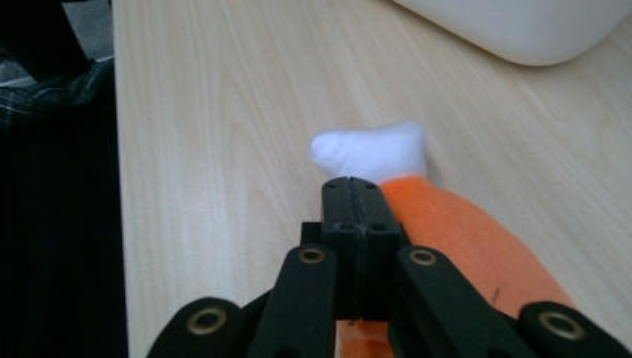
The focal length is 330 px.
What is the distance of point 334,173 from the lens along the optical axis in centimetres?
15.3

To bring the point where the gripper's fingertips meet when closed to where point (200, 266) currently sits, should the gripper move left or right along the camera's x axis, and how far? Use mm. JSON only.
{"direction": "left", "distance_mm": 62}

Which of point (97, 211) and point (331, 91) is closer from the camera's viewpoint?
point (331, 91)

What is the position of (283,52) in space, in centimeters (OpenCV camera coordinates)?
(-2.0, -7.9, 20.2)

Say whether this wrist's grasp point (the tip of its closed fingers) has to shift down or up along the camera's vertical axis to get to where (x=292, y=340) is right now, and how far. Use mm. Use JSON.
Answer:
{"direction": "down", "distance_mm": 18}

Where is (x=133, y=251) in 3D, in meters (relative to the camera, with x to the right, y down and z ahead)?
(-0.088, 0.035, 0.155)

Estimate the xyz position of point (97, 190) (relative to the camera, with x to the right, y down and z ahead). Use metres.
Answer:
(-0.162, 0.009, 0.239)

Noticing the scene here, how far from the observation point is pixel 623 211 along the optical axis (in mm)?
145

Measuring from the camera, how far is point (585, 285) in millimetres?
133

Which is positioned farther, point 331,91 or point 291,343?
point 331,91

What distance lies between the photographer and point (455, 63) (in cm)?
18.8

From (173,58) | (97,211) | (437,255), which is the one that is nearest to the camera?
(437,255)

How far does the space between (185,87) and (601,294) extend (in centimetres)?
23.1

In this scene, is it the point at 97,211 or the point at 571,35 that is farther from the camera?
the point at 97,211

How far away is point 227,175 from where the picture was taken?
16.9 cm

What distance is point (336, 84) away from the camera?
0.618ft

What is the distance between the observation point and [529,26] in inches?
6.17

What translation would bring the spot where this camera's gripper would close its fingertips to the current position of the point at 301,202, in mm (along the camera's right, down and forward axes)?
(-15, 5, 47)

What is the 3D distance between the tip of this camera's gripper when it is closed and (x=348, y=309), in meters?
0.04

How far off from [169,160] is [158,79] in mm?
61

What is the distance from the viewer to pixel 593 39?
0.540ft

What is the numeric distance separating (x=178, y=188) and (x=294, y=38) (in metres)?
0.12

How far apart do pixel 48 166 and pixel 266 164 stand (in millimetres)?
179

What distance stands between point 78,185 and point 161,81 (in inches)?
4.22

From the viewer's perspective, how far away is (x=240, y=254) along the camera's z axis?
151 mm

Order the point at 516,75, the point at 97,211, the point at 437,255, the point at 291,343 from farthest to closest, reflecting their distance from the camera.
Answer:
the point at 97,211
the point at 516,75
the point at 437,255
the point at 291,343

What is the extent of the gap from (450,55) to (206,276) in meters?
0.18
